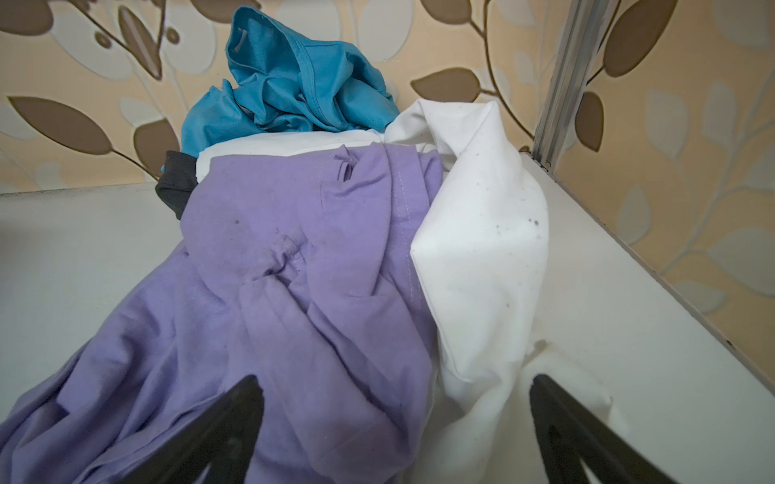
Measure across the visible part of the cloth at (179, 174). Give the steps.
Physical size ≈ 5.3 cm
Edges: (169, 207), (186, 154)
Size in pixels = √((186 − 169)² + (207 − 154)²) = 56 px
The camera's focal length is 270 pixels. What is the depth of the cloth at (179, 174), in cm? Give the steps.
Distance = focal length × physical size ÷ size in pixels = 270 × 5.3 ÷ 56 = 25.6 cm
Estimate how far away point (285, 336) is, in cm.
13.9
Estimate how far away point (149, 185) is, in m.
0.421
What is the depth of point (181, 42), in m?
0.358
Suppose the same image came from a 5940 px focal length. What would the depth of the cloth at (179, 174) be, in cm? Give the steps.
Distance = focal length × physical size ÷ size in pixels = 5940 × 5.3 ÷ 56 = 562.2 cm
